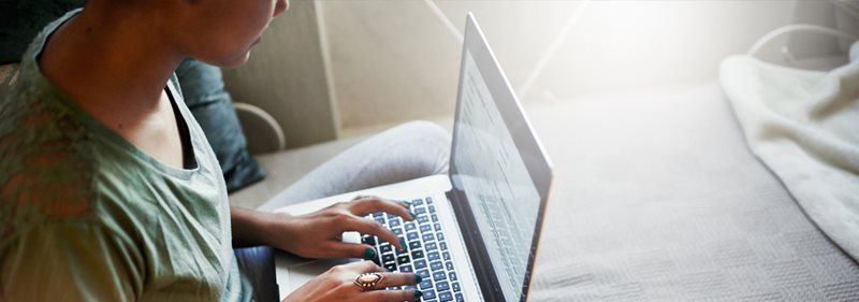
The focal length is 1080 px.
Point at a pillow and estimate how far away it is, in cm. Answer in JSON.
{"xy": [218, 121], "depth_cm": 201.5}
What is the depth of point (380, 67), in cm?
251.2
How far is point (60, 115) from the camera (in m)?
1.281
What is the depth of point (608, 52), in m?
2.601
